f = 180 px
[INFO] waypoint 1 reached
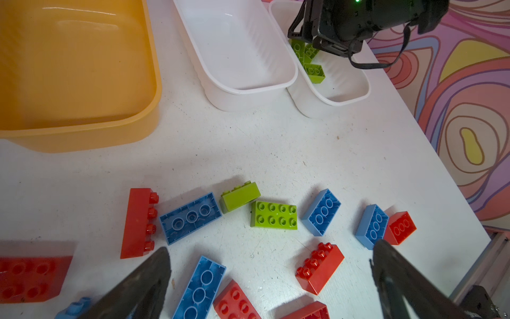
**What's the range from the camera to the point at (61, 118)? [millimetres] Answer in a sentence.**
The point at (61, 118) is at a depth of 218 millimetres.

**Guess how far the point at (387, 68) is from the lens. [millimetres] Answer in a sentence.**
Seen from the camera, the point at (387, 68) lies at a depth of 599 millimetres.

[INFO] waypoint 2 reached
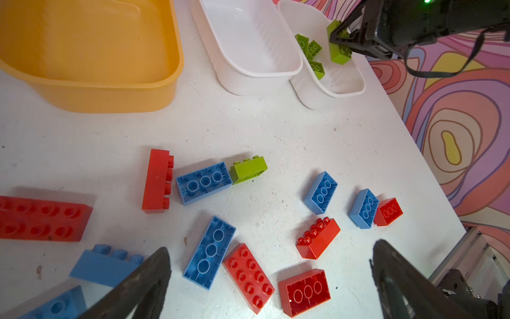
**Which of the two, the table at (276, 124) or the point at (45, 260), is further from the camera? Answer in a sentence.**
Given the table at (276, 124) and the point at (45, 260), the farther one from the lens is the table at (276, 124).

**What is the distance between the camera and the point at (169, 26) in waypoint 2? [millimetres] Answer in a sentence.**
The point at (169, 26) in waypoint 2 has a depth from the camera of 267 millimetres.

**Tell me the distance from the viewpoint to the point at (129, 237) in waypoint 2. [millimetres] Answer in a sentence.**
The point at (129, 237) in waypoint 2 lies at roughly 194 millimetres from the camera.

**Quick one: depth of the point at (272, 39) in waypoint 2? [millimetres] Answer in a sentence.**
The z-distance from the camera to the point at (272, 39) in waypoint 2 is 379 millimetres.

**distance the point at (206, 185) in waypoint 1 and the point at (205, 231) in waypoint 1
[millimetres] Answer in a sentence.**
Between the point at (206, 185) in waypoint 1 and the point at (205, 231) in waypoint 1, the distance is 56 millimetres.

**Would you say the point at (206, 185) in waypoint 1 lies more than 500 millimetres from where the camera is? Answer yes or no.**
No

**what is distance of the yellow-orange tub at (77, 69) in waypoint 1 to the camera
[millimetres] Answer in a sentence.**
Judging by eye, the yellow-orange tub at (77, 69) in waypoint 1 is 245 millimetres from the camera.

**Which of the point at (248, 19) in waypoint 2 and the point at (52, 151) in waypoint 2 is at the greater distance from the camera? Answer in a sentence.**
Of the point at (248, 19) in waypoint 2 and the point at (52, 151) in waypoint 2, the one sitting further away is the point at (248, 19) in waypoint 2.

